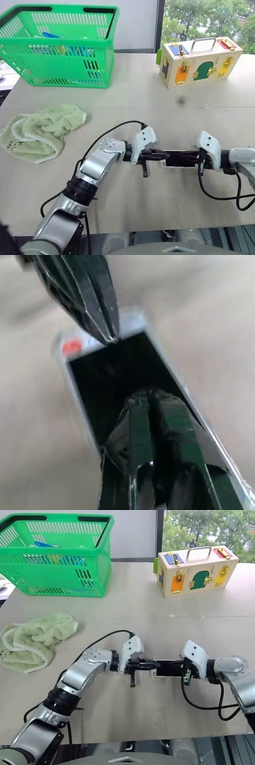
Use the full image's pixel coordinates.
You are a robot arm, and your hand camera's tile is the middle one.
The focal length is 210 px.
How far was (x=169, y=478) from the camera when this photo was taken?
6.1 cm

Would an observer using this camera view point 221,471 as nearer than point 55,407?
Yes

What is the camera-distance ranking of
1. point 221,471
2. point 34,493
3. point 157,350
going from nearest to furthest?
point 221,471 < point 34,493 < point 157,350

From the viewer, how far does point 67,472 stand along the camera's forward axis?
95mm

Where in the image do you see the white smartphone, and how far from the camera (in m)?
[114, 369], 0.114 m

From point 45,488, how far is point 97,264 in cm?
10.5

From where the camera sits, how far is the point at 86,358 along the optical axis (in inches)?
4.59

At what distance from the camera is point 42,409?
0.107m

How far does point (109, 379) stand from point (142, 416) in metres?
0.049

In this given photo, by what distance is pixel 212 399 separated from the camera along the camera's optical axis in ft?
0.352

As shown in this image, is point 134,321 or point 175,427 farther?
point 134,321

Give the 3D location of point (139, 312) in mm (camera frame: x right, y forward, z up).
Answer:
(7, 127, 43)

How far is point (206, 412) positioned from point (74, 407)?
67 millimetres

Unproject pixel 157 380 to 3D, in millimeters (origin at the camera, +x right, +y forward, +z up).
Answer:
(16, 112, 1)

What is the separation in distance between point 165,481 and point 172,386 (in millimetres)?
58

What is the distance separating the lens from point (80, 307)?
9.4 cm

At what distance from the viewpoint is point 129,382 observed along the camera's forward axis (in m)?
0.111

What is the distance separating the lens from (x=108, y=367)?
11.4 centimetres
